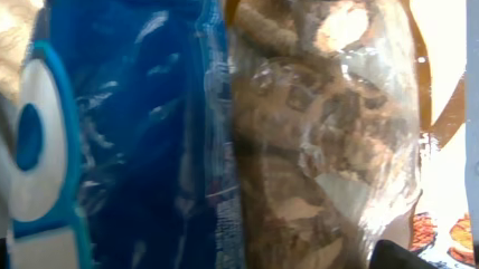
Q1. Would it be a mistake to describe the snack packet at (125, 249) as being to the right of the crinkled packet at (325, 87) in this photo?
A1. Yes

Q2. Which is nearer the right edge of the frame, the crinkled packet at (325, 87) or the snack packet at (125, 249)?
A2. The crinkled packet

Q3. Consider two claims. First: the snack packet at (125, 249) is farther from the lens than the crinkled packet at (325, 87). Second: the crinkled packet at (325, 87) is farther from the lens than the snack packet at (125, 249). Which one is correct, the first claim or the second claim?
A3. The second claim

